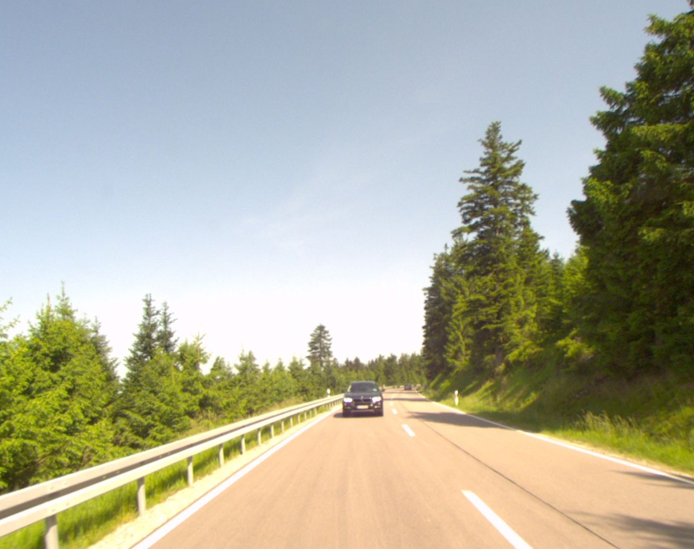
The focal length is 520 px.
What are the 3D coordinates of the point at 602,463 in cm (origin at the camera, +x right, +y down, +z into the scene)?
(523, 380, 985)

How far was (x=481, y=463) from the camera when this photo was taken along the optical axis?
9.69 metres

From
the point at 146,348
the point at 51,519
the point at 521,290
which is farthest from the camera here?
the point at 521,290

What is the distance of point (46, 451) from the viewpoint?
39.5ft

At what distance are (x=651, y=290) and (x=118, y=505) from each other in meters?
16.5

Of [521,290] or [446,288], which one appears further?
[446,288]

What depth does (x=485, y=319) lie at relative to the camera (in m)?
40.2

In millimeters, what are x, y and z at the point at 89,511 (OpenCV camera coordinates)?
(-2633, 2393, 4912)

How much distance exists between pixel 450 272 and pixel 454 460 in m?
71.3

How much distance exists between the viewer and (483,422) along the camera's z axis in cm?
2037

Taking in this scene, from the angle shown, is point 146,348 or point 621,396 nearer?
point 621,396

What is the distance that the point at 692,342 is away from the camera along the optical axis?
13.9 m

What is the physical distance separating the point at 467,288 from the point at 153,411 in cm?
5344

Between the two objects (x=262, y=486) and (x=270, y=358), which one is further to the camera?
(x=270, y=358)

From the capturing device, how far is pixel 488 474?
27.6 ft

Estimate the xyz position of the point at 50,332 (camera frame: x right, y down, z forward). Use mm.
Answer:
(-13475, 2692, 23606)

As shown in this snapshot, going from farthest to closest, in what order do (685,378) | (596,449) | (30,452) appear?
(685,378)
(596,449)
(30,452)

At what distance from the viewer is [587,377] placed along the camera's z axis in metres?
21.0

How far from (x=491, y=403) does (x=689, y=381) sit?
16.9 m

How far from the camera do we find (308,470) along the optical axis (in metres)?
9.47

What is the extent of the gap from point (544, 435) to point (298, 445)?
25.5ft

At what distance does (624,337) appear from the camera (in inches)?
656

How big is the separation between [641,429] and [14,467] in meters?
16.1
